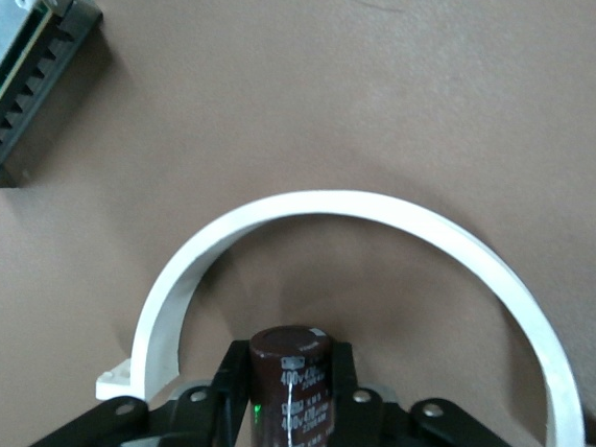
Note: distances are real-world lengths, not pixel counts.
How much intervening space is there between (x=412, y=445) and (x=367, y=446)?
0.077 feet

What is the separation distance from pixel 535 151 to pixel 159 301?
0.478 ft

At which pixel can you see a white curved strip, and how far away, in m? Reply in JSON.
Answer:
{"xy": [395, 216], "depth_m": 0.127}

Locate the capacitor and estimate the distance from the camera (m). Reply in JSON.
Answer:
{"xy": [291, 373], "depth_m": 0.134}

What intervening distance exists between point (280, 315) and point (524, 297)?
0.092 metres

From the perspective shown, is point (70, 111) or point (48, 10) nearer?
point (48, 10)

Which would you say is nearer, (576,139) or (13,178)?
(576,139)

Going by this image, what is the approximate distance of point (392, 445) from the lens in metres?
0.105

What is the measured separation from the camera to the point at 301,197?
136mm

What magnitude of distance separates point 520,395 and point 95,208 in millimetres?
195

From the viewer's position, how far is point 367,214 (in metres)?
0.130

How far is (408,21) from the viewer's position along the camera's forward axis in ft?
0.456

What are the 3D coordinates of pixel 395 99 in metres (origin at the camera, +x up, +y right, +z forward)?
(0.044, 0.035, 0.143)

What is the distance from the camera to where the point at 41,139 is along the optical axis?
19.9cm

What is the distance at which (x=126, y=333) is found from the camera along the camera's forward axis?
196 mm

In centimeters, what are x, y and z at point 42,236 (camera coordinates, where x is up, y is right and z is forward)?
(-0.7, -12.8, 20.7)

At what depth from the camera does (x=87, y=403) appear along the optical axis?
0.210 meters

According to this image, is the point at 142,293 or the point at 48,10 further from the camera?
the point at 142,293

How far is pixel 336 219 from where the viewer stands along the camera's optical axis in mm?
155

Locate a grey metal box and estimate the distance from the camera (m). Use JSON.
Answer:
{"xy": [20, 65], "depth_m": 0.156}
